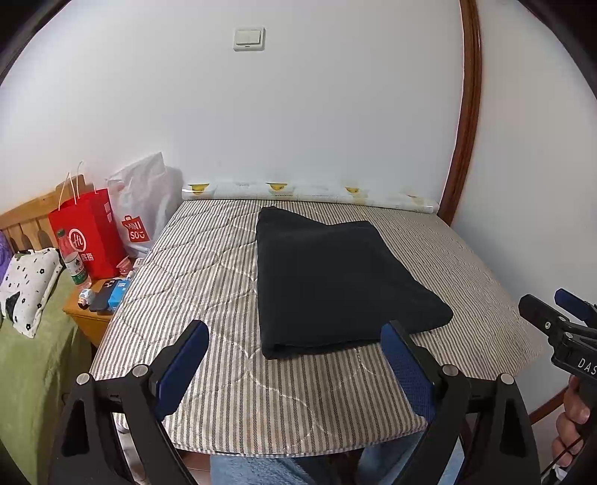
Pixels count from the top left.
1. Which of the garment at (335, 283) and the point at (351, 121) is the camera farther from? Reply in plain English.
The point at (351, 121) is deeper.
2. Range to the table at (231, 391)? Reply in plain English.
That's 243 millimeters.
